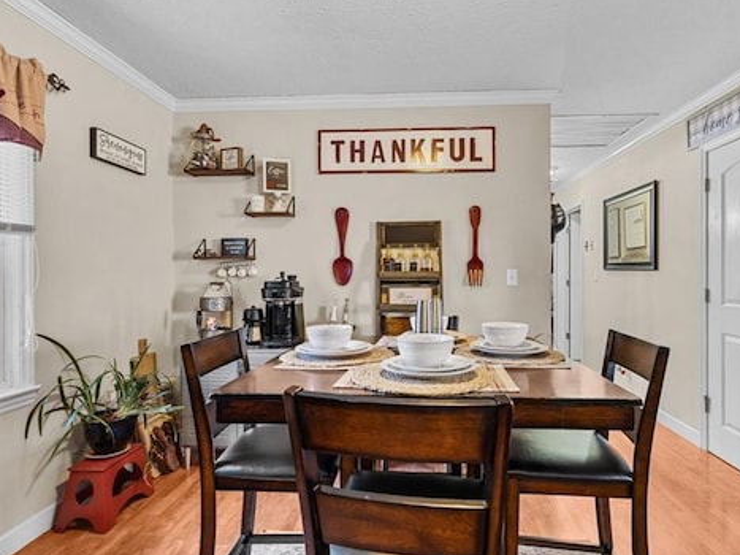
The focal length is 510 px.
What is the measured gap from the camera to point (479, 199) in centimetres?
327

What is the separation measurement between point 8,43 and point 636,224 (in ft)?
13.6

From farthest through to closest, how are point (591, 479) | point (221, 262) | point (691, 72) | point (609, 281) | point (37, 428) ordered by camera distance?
point (609, 281), point (221, 262), point (691, 72), point (37, 428), point (591, 479)

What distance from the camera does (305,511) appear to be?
990mm

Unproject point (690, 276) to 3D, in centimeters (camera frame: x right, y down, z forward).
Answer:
(214, -1, 329)

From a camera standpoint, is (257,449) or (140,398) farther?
(140,398)

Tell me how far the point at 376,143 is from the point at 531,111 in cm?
102

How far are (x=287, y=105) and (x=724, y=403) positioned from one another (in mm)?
3311

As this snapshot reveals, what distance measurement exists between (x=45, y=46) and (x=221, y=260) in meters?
1.52

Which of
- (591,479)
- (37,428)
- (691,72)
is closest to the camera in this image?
(591,479)

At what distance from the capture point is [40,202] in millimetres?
2288

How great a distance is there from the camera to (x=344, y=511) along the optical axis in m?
0.96

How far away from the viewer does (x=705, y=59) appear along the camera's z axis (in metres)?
2.63

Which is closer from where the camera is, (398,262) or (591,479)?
(591,479)

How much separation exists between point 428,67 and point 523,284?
1.46m

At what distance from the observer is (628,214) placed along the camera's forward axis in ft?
13.8

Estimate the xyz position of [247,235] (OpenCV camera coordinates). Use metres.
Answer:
(-0.81, -0.28, 3.44)

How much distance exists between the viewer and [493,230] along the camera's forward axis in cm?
327

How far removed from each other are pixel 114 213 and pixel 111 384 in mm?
915

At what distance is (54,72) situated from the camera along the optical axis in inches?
93.8

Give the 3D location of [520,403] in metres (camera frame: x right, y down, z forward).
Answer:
(0.35, 0.29, 1.17)

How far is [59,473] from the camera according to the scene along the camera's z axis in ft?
7.87

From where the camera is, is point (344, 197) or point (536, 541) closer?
point (536, 541)
